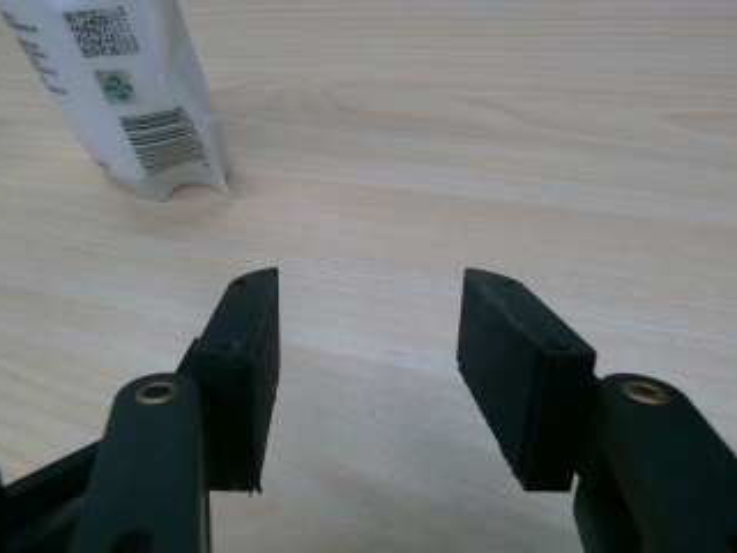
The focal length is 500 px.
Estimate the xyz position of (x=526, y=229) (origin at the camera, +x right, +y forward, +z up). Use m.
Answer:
(0.058, 0.189, 0.017)

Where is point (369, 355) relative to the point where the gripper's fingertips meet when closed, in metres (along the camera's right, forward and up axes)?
(0.000, 0.047, -0.019)

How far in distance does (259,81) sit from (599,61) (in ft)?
0.583

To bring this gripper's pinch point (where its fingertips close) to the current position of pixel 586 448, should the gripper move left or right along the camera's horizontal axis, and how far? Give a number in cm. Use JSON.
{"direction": "right", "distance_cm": 3.1}

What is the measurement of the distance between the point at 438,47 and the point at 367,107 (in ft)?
0.223

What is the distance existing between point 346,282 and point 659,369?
99mm

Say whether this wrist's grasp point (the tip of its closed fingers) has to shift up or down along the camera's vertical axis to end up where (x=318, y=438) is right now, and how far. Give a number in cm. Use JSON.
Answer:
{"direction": "down", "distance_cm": 4.0}

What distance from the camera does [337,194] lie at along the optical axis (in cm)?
20.9

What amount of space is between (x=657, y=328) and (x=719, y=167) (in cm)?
8.7

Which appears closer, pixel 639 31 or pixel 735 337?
pixel 735 337

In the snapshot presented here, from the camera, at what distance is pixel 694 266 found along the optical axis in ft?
0.570

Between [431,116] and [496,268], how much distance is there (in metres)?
0.097

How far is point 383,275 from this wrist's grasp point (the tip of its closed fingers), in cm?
6.8

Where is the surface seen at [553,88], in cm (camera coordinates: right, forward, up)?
(8.8, 24.7, 9.0)

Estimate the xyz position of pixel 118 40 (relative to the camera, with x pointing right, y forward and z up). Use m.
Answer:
(-0.081, 0.156, 0.077)

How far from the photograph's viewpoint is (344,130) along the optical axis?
0.239 meters

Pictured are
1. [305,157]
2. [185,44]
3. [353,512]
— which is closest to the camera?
[353,512]

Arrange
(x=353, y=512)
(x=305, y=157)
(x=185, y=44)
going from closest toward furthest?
(x=353, y=512) → (x=185, y=44) → (x=305, y=157)

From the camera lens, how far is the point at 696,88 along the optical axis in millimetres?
238

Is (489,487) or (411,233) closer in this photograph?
(489,487)

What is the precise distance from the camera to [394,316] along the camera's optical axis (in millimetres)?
168

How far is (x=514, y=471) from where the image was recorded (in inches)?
3.13

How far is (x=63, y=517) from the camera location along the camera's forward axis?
0.197 ft

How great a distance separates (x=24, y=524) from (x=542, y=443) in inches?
2.76

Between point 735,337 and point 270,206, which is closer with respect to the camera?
point 735,337

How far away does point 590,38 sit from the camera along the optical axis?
0.275m

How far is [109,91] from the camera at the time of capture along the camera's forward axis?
0.169 metres
